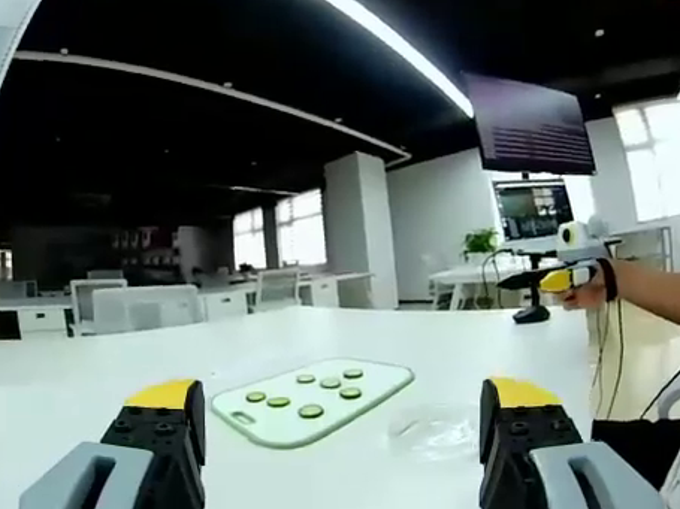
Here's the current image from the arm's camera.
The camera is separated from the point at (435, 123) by 416.1 centimetres.
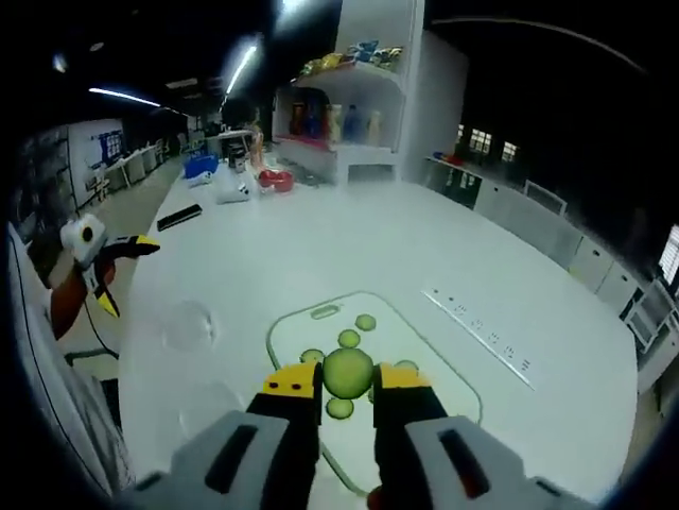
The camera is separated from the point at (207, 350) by 25.0 centimetres.
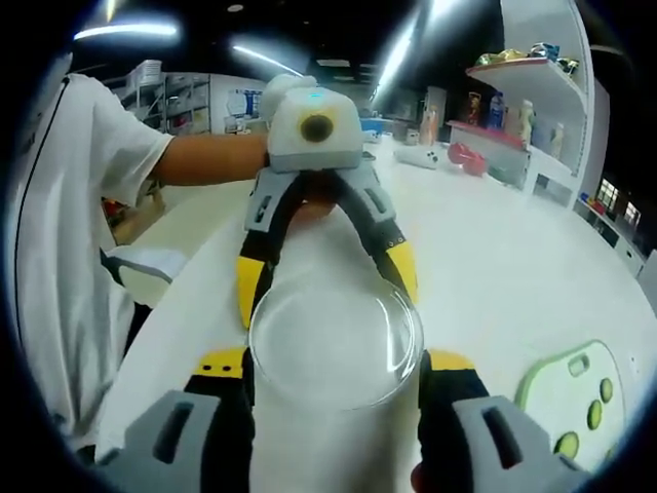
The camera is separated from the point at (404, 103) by 488.8 centimetres.
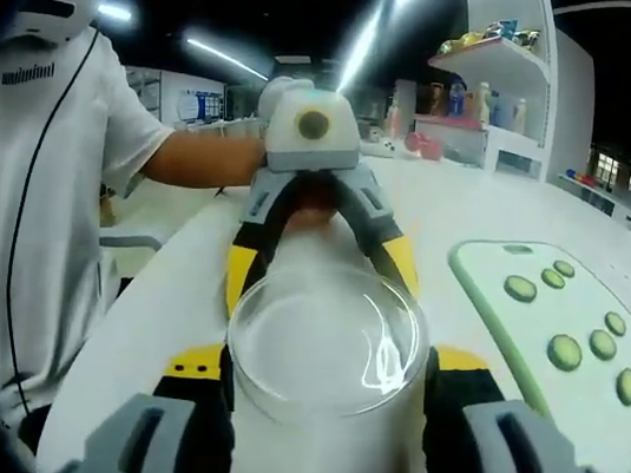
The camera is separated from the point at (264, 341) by 12.3 centimetres.
